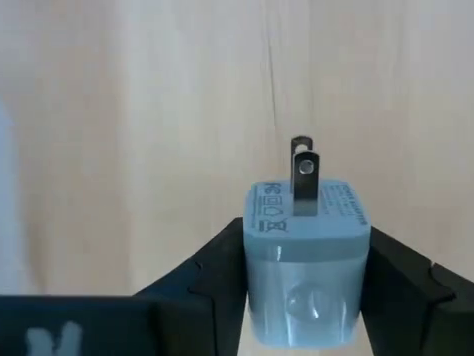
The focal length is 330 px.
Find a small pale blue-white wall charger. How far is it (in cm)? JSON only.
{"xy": [306, 222], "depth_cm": 8.1}
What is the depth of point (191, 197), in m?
0.155
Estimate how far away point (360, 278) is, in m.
0.082
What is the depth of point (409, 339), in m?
0.071
